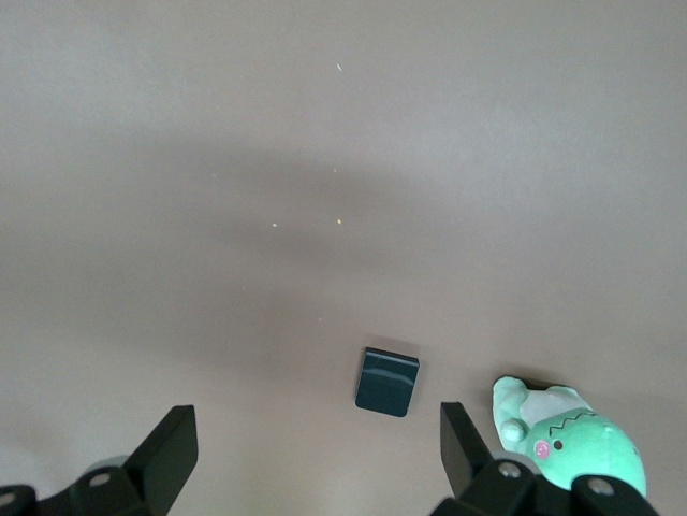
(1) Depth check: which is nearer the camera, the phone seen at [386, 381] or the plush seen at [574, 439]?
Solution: The plush.
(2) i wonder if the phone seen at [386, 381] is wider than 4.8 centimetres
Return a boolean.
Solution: True
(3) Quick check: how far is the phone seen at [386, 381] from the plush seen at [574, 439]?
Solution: 23.0 centimetres.
